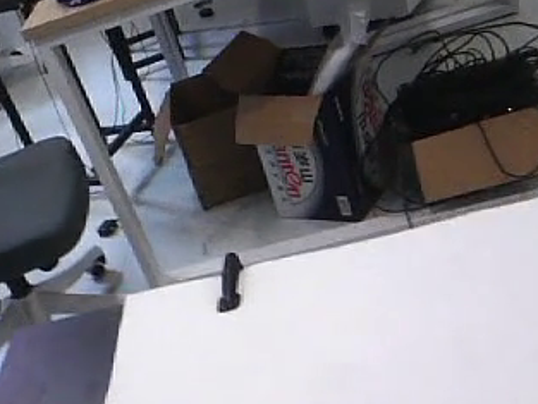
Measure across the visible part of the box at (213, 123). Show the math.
Actual span ≈ 46.9 cm
Edges: (205, 207), (221, 53)
Span in the image = √((221 - 205)² + (207 - 53)²) = 155 px
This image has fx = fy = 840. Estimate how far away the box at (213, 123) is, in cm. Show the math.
Distance from the camera = focal length × actual span / span in the image = 840 × 46.9 / 155 = 254.2 cm
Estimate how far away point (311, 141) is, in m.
2.14
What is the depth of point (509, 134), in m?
1.98
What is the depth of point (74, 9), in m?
1.68
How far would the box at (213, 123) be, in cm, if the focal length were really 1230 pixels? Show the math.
Distance from the camera = focal length × actual span / span in the image = 1230 × 46.9 / 155 = 372.2 cm
